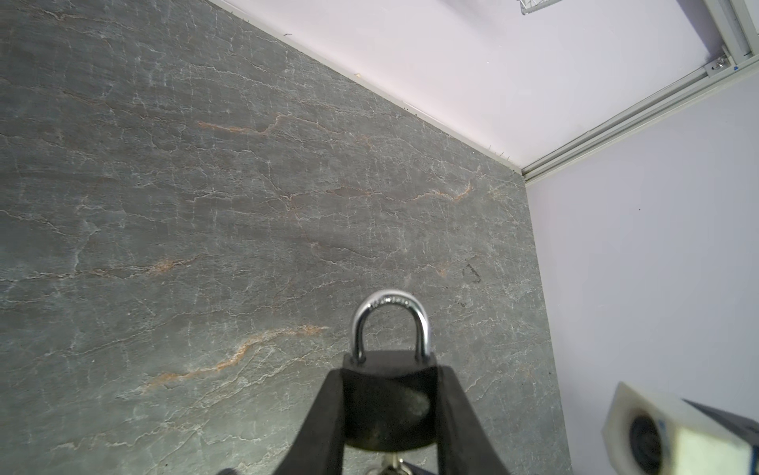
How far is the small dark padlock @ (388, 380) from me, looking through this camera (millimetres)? About 82 millimetres.
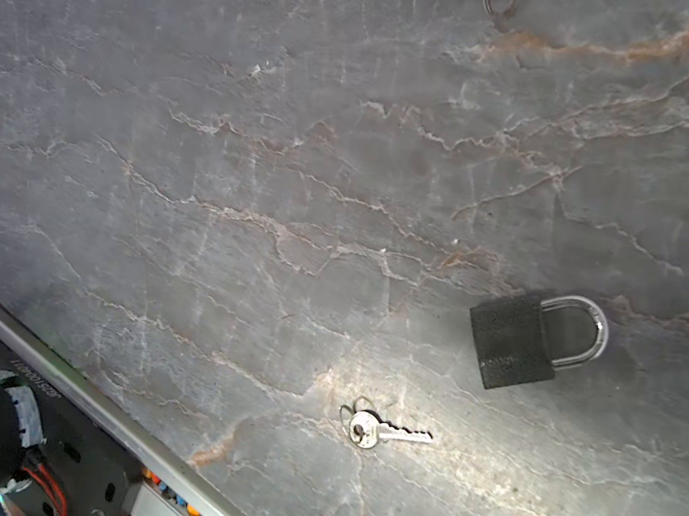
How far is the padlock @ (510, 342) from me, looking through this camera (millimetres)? About 180 millimetres.
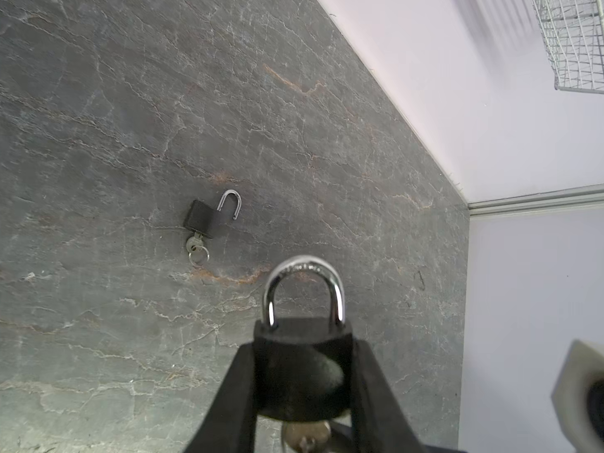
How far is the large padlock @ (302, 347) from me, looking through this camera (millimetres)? About 84 millimetres.
